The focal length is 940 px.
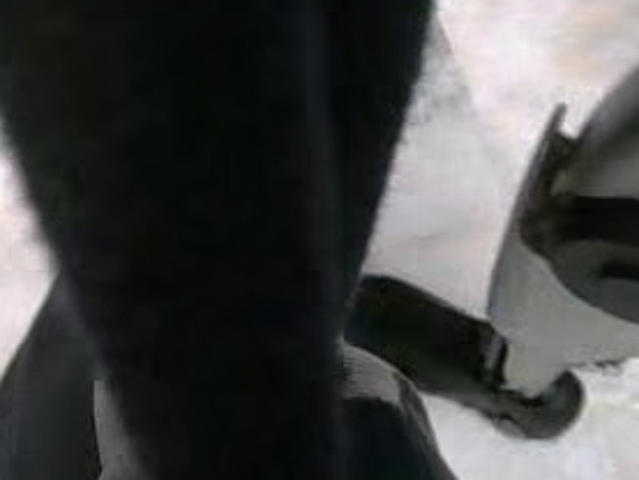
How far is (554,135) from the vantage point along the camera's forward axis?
0.426 m

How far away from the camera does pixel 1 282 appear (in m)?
0.686

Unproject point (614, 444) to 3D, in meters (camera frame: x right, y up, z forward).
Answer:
(0.225, -0.159, 0.761)

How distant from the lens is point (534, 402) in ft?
2.346

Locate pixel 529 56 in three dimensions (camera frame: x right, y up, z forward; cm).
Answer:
(18.2, 16.0, 87.0)

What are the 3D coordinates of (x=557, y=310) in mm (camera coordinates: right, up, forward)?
(111, -34, 466)

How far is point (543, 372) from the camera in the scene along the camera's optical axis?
660 millimetres

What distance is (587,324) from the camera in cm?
46.6

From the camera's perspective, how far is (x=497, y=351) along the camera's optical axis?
687 mm

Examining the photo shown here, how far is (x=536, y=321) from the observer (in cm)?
49.5

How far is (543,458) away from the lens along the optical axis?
74.3 cm

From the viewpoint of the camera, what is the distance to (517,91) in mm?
855
